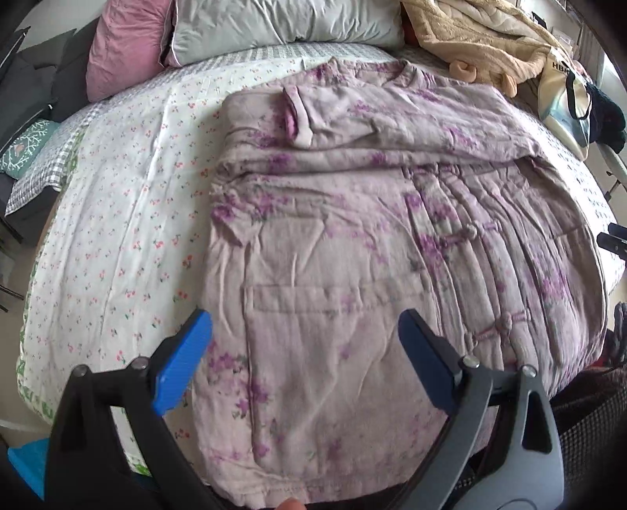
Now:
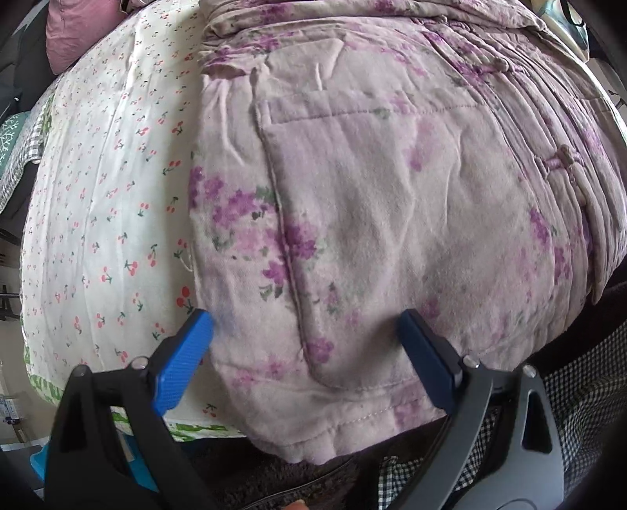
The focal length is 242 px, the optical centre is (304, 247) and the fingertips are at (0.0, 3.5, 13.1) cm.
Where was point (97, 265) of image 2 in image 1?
[114, 346]
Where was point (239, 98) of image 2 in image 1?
[234, 274]
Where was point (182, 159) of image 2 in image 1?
[188, 293]
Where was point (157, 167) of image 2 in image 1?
[169, 291]
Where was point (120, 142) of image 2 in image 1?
[138, 244]
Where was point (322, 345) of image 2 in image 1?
[263, 448]
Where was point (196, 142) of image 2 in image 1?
[201, 301]
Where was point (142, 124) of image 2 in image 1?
[158, 235]
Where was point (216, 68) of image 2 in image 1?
[222, 225]
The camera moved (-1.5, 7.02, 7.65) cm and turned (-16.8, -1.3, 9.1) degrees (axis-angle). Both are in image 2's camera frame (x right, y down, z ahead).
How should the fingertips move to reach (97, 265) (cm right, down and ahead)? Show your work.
Match in image 1: (114, 346)
Lens distortion: noticeable, but triangulation still works here
Corrected for the turn = (114, 346) rotated by (16.8, 1.3, -9.1) degrees = (149, 294)
Parallax in x = 149 - 97 = 52 px
Pixels from centre = 149 - 304 = -155 px
Depth = (focal length * move right - pixels from centre * move ahead) / parallax = (242 * (-1.5) - (-155) * 7.65) / 52 = (-363 - (-1185.75)) / 52 = 822.75 / 52 = 15.8 cm
Right of the camera ~ -18.7 cm
Down from the camera ~ 1.6 cm
From the fingertips = (right, down, depth) - fingertips = (-18.7, 1.6, 15.8) - (0.0, 3.5, 13.1) = (-18.7, -1.9, 2.7) cm
Between the fingers? no
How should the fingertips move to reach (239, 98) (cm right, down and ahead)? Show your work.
Match in image 1: (234, 274)
Lens distortion: too large to triangulate
Depth ~ 13.7 cm
Right of the camera ~ -4.4 cm
Down from the camera ~ -10.1 cm
From the fingertips = (right, down, depth) - fingertips = (-4.4, -10.1, 13.7) - (0.0, 3.5, 13.1) = (-4.4, -13.6, 0.6) cm
Between the fingers? no
